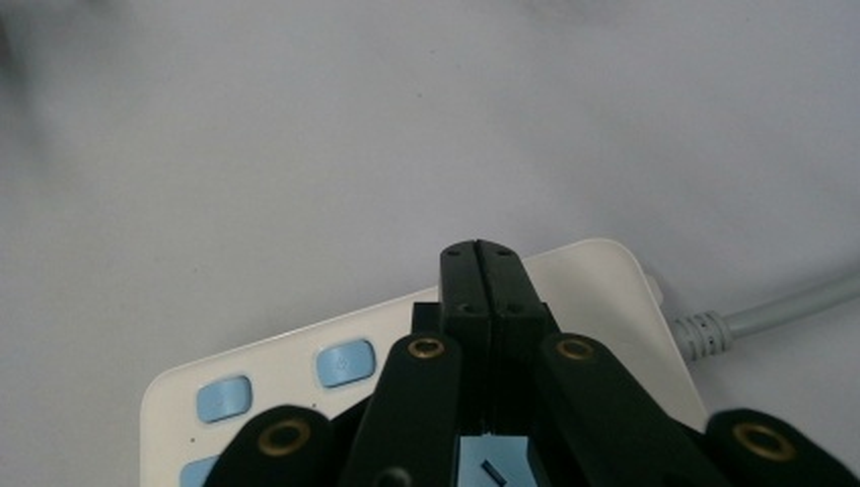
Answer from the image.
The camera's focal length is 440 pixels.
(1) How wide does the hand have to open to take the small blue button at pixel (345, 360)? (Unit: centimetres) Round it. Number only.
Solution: 1
